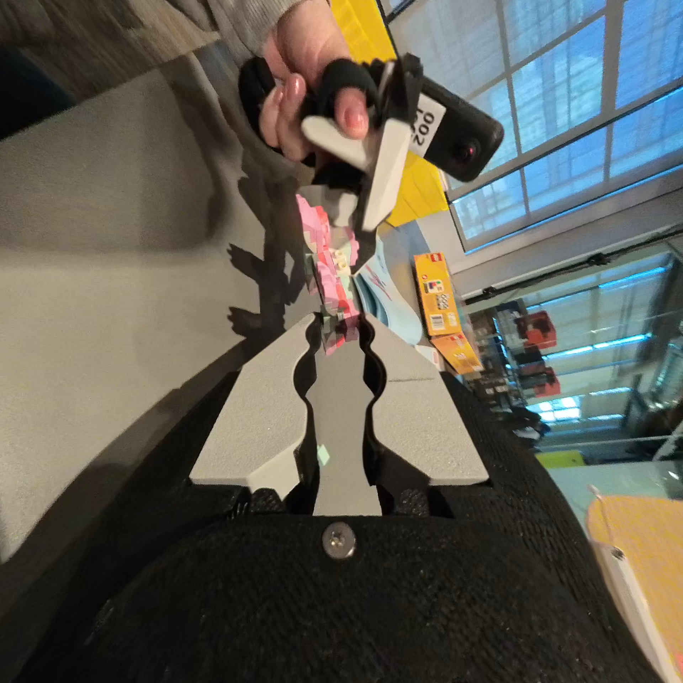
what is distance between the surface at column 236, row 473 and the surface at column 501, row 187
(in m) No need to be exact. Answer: 3.69 meters
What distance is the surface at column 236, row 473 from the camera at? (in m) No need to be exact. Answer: 0.06 meters
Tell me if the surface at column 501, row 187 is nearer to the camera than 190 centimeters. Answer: No
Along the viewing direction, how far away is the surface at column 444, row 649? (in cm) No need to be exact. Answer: 4 centimeters
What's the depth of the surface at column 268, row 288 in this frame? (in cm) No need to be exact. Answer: 19 centimeters
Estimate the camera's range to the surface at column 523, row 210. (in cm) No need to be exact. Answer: 311 centimeters
